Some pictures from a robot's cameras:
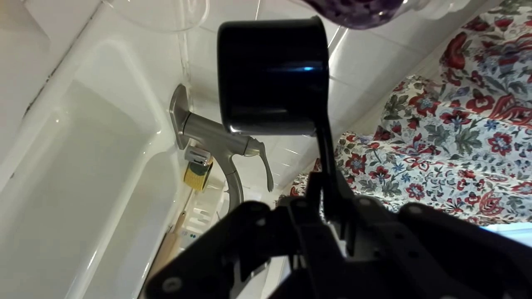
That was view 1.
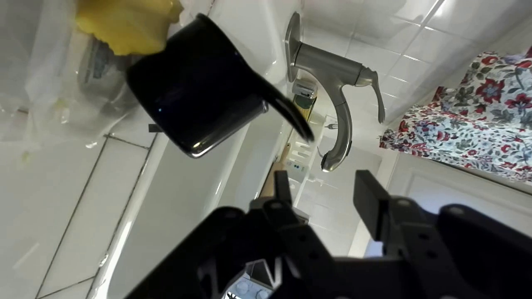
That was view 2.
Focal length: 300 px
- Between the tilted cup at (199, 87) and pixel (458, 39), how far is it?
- 0.550 m.
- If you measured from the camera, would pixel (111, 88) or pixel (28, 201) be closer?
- Pixel (28, 201).
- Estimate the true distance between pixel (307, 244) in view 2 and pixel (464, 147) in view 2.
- 0.882 m.
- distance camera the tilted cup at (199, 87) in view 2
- 0.163 m.
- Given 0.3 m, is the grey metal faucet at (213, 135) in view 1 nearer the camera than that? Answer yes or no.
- No.
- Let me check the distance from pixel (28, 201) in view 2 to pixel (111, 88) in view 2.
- 0.078 m.
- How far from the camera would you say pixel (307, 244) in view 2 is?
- 0.094 m.
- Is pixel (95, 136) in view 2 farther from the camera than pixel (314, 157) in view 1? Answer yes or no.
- No.
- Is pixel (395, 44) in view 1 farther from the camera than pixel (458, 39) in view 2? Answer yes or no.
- No.
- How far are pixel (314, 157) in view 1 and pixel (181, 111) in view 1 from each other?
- 0.353 m.
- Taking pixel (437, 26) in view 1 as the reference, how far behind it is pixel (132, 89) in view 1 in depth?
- 0.095 m.
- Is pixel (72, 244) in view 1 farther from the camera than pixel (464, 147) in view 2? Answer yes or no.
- No.
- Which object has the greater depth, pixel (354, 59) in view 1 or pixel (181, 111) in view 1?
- Pixel (181, 111) in view 1.
